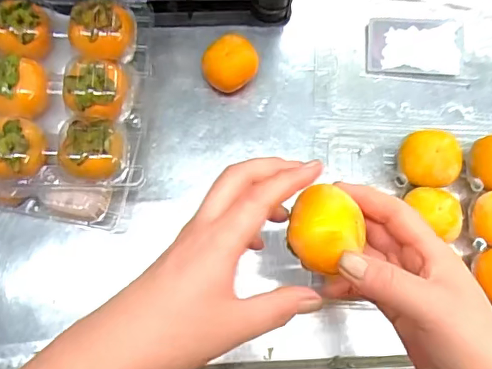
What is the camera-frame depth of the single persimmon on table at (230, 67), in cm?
49.0
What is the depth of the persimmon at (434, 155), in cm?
47.0
